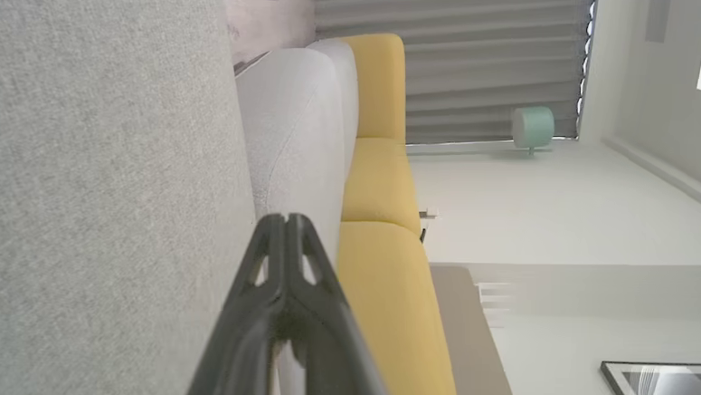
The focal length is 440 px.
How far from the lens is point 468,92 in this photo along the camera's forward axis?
366.4 centimetres

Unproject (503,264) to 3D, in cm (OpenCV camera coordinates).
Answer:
(66.6, 29.7, 207.4)

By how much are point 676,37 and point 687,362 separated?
212.1cm

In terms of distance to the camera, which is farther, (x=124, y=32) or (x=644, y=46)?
(x=644, y=46)

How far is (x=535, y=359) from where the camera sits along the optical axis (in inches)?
74.91

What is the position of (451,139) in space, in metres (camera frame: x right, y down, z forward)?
(0.822, -0.486, 3.816)

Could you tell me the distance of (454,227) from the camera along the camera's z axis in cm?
241.8

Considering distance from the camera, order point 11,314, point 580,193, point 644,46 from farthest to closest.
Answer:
point 644,46 → point 580,193 → point 11,314

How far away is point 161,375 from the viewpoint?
0.737ft

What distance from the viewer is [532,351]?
6.399 ft

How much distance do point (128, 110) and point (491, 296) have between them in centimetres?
210.0

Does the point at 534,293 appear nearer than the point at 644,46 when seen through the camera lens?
Yes

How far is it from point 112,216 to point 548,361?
2.034 m

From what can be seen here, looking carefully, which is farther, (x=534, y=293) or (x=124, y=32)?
(x=534, y=293)

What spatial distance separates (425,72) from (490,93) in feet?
1.767

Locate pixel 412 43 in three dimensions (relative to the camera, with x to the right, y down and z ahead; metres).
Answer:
(0.469, -1.206, 3.534)

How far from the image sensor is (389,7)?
135.35 inches

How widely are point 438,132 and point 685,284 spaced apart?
207.9 centimetres

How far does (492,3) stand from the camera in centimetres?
341.5

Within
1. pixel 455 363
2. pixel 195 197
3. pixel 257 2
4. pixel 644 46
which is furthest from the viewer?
pixel 644 46

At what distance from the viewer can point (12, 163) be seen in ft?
0.435

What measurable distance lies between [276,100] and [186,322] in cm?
71.5

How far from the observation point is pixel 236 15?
151.7 cm
